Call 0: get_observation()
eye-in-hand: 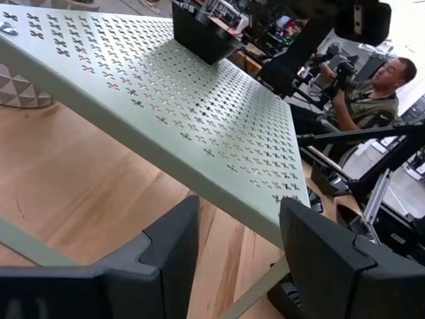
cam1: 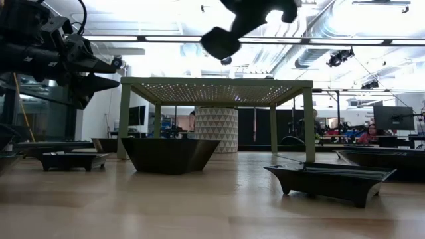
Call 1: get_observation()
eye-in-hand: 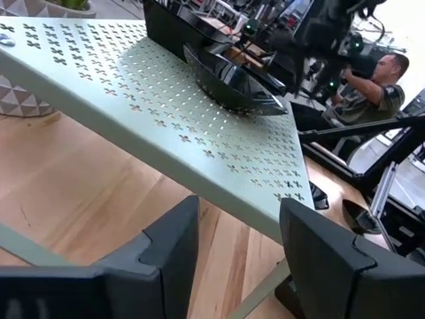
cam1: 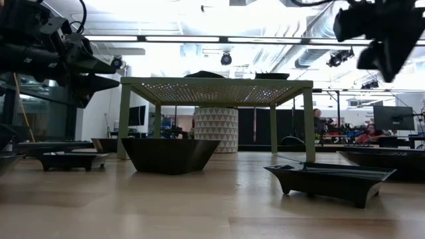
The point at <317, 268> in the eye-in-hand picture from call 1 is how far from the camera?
The camera is separated from the point at <317, 268> in the eye-in-hand picture from call 1 by 7.6 centimeters.
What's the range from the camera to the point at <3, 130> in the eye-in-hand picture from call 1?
Looking through the camera, the point at <3, 130> in the eye-in-hand picture from call 1 is about 29.7 centimeters away.
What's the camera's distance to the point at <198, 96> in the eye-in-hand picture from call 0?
Judging by eye, the point at <198, 96> in the eye-in-hand picture from call 0 is 21.9 centimeters from the camera.
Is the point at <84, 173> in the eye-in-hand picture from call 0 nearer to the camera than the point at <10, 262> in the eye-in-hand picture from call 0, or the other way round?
In the depth comparison of the point at <10, 262> in the eye-in-hand picture from call 0 and the point at <84, 173> in the eye-in-hand picture from call 0, the closer one is the point at <10, 262> in the eye-in-hand picture from call 0.
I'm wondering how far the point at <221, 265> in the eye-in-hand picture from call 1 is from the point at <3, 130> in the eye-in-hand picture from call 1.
The point at <221, 265> in the eye-in-hand picture from call 1 lies at a distance from the point at <3, 130> in the eye-in-hand picture from call 1 of about 26.4 centimeters.
